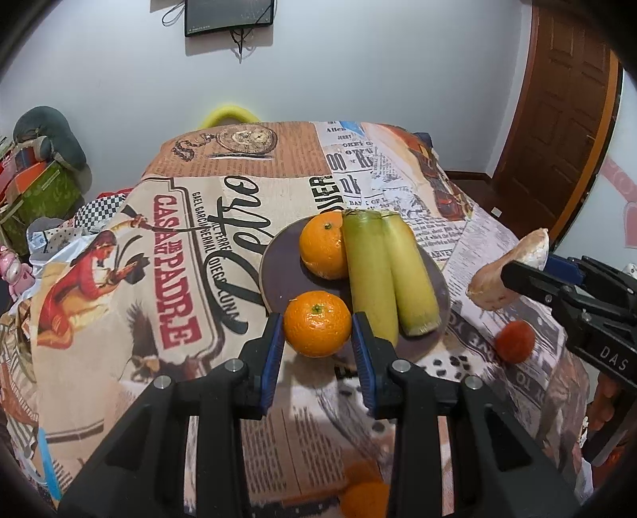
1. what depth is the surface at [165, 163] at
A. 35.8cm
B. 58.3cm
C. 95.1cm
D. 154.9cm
A
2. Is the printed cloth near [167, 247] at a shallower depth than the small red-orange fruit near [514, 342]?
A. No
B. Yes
A
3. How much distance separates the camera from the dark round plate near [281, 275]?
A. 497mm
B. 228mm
B
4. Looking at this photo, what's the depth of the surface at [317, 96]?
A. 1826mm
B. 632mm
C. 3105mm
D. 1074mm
D
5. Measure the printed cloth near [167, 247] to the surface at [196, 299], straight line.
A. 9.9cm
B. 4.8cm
A
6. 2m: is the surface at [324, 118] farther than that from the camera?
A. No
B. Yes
A
